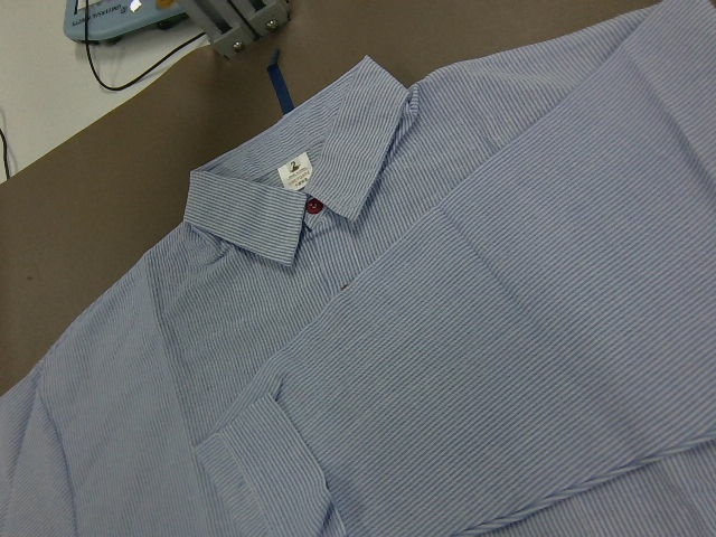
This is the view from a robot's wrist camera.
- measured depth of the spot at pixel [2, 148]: 69.6 centimeters
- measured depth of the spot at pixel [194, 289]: 38.9 centimeters
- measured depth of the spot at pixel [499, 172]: 32.6 centimeters
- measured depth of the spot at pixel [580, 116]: 31.8 centimeters
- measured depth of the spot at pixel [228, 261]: 38.3 centimeters
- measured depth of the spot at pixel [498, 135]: 33.5 centimeters
